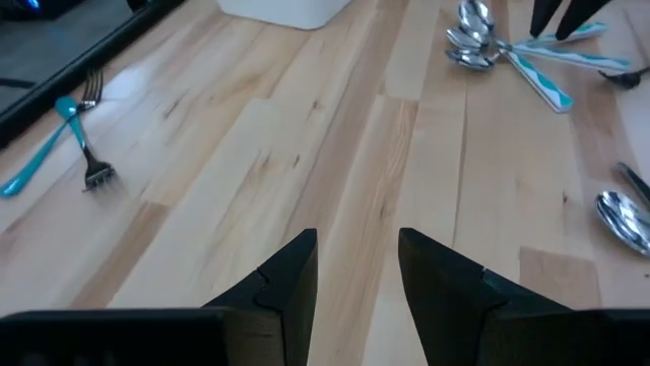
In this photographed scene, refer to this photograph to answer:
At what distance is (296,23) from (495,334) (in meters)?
0.461

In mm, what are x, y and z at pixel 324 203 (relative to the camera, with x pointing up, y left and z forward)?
(-14, 3, 264)

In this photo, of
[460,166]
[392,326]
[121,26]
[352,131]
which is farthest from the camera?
[121,26]

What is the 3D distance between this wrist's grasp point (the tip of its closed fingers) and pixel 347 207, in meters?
0.150

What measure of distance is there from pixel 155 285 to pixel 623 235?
320 millimetres

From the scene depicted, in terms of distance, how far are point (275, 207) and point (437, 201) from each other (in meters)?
0.128

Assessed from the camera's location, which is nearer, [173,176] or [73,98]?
[173,176]

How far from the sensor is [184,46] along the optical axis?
0.443 meters

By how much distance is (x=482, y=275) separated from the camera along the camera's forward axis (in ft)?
0.236

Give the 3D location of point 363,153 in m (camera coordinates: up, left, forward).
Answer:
(0.030, -0.031, 0.295)

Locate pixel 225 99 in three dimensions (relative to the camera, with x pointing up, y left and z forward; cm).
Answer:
(9.6, 11.3, 36.2)

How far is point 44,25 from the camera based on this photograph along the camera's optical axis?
8.721 feet

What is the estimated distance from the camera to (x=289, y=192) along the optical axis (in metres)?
0.274

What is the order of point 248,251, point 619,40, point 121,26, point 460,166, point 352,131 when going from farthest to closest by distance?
point 121,26, point 619,40, point 352,131, point 460,166, point 248,251

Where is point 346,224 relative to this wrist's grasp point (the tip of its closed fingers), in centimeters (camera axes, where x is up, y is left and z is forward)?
(-1.0, -0.4, 14.1)

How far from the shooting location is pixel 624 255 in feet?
0.712

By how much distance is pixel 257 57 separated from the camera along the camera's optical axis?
410 mm

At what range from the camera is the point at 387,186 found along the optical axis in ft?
0.883

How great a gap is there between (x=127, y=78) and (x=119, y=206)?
8.15 inches

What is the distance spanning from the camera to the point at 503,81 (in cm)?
34.1

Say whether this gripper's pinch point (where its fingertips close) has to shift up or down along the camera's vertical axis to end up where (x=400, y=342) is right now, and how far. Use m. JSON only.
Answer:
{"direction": "down", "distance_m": 0.074}

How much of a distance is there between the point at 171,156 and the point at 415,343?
264 mm

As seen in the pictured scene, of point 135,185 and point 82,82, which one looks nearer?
point 135,185

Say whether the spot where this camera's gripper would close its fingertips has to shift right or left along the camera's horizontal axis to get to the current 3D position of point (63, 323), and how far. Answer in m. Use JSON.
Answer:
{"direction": "left", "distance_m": 0.038}

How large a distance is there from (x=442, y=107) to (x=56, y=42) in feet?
10.516

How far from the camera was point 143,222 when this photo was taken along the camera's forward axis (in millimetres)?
268

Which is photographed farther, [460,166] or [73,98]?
[73,98]
